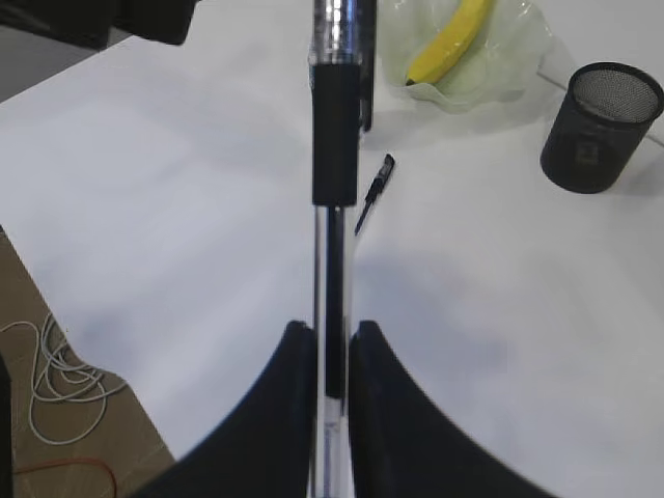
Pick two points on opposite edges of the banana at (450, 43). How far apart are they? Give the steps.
Actual size ≈ 3.9 cm
Edges: (439, 34), (463, 53)
Apparent size = √((463 − 439)² + (53 − 34)²) = 31 px
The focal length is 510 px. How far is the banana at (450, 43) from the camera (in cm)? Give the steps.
Depth = focal length × actual size ÷ apparent size = 510 × 3.9 ÷ 31 = 64.2 cm
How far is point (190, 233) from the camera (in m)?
0.547
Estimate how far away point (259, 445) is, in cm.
7.1
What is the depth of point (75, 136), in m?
0.648
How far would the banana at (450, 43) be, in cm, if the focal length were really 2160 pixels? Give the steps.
Depth = focal length × actual size ÷ apparent size = 2160 × 3.9 ÷ 31 = 271.7 cm
